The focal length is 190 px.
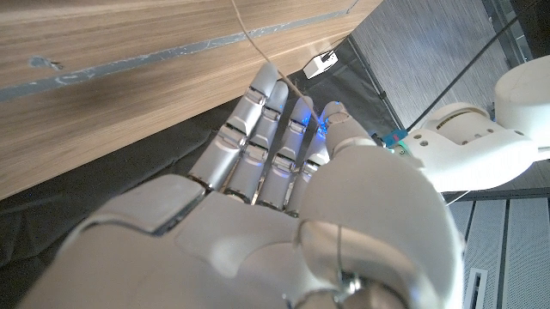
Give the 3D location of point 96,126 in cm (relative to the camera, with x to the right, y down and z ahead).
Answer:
(-29.9, -5.3, 31.4)

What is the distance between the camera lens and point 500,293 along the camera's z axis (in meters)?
1.11

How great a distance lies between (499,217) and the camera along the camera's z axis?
1459mm

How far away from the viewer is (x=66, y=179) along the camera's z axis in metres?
0.38

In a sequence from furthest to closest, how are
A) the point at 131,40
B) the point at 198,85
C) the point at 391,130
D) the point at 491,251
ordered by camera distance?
1. the point at 491,251
2. the point at 391,130
3. the point at 198,85
4. the point at 131,40

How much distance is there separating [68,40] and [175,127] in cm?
32.7

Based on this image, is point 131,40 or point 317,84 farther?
point 317,84

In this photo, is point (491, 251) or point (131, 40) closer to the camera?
point (131, 40)

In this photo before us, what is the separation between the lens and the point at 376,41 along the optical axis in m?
1.75

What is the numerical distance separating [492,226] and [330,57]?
5.848 feet

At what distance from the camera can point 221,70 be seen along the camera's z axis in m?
0.40

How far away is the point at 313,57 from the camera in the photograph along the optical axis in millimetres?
748

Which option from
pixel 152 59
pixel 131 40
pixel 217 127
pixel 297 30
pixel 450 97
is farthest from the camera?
pixel 450 97

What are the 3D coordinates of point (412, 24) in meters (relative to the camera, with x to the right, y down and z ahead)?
(1.068, -1.011, 1.526)

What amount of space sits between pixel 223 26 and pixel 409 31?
1.89 m

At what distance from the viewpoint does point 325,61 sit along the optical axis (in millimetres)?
756

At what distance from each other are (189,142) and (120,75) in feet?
0.85

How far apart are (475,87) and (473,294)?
4.307ft

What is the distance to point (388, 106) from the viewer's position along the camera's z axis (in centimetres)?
93.4

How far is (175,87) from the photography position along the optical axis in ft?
1.15

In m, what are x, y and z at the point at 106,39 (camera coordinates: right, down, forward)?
(-0.179, -0.117, 0.198)

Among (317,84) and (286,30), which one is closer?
(286,30)

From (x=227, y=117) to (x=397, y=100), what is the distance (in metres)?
1.87
